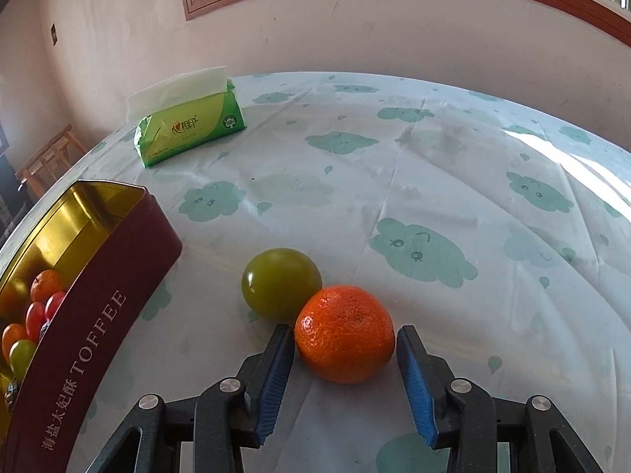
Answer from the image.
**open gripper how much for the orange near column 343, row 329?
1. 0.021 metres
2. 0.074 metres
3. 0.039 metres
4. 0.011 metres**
3. 0.039 metres

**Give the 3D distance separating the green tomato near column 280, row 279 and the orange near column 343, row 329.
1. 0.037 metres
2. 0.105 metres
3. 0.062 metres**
1. 0.037 metres

